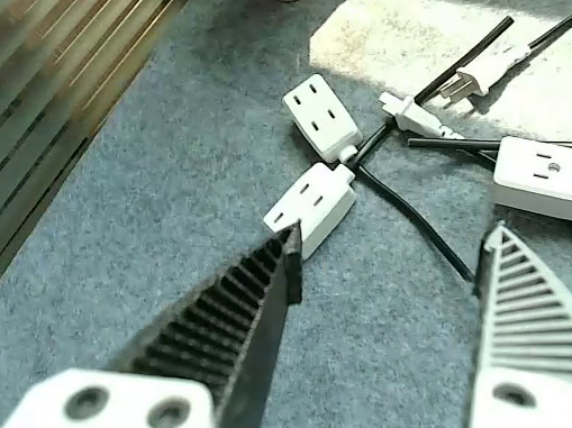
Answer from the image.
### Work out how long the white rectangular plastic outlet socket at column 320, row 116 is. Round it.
2 in

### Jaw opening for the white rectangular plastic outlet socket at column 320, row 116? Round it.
1 in

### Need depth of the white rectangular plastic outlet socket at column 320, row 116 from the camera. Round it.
12 in

